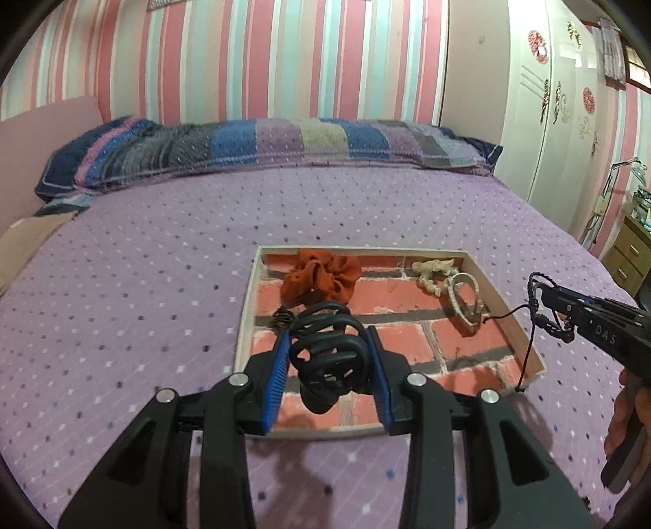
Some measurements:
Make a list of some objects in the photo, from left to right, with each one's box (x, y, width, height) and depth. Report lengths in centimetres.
1. brick-patterned tray: [234, 246, 312, 193]; 29.0 cm
2. orange scrunchie: [280, 249, 82, 58]; 28.0 cm
3. beige hair tie: [445, 272, 39, 62]; 26.9 cm

